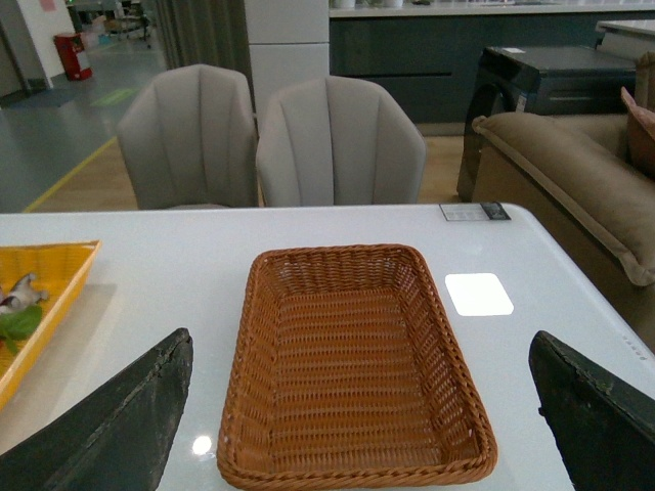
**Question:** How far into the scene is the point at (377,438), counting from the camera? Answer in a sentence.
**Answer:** The camera sees the point at (377,438) at a depth of 16.5 in.

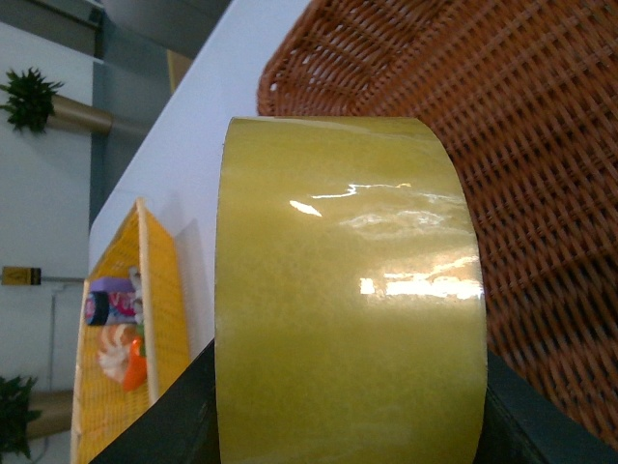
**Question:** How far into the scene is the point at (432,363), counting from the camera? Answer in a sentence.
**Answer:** The camera sees the point at (432,363) at a depth of 2.7 in.

